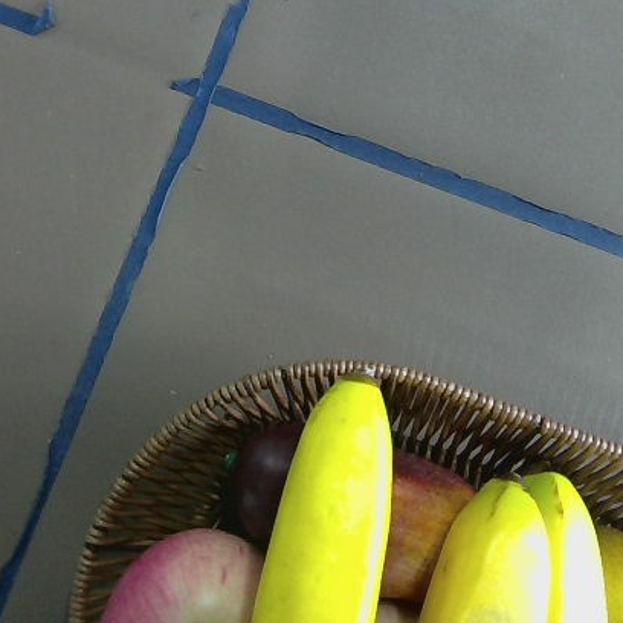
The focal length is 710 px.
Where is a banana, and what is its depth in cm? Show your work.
Location: (326, 551)
Edge pixels: (281, 499), (388, 517)
Size in the image = √((388 - 281)² + (517 - 499)²) = 109 px
Actual size ≈ 3.8 cm
Depth = focal length · actual size / size in the image = 710 · 3.8 / 109 = 24.8 cm
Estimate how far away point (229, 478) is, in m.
0.302
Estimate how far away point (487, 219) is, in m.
0.341
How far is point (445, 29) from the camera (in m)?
0.347
